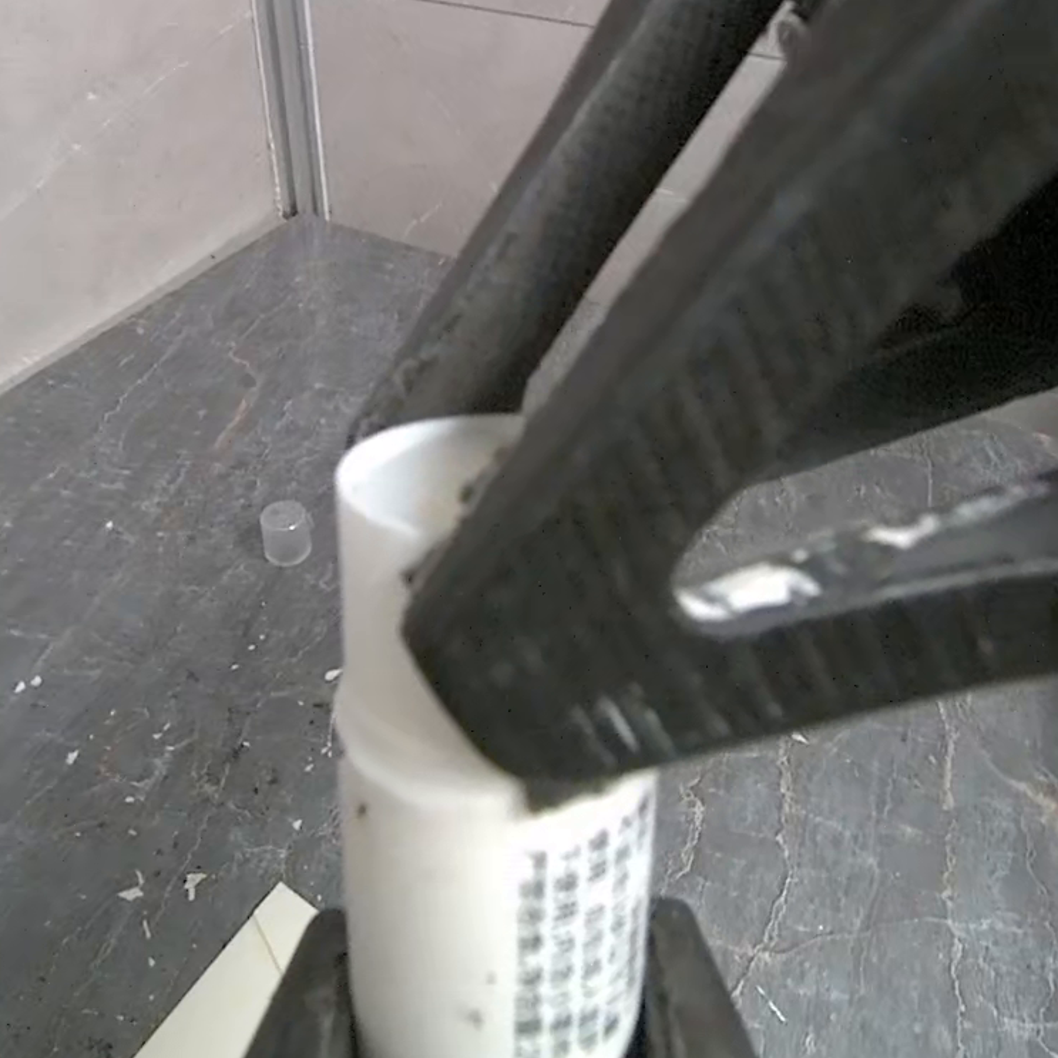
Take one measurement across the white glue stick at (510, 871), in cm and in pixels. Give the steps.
Real size ≈ 2.3 cm
Opposite edges: (342, 879), (654, 866)
Size in the image = √((654 - 342)² + (879 - 866)²) = 312 px
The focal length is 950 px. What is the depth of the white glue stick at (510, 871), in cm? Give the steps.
Depth = focal length · real size / size in the image = 950 · 2.3 / 312 = 7.0 cm
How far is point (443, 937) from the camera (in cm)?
6.7
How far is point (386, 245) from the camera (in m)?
0.830
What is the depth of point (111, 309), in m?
0.762
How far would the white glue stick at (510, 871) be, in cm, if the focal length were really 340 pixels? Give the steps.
Depth = focal length · real size / size in the image = 340 · 2.3 / 312 = 2.5 cm
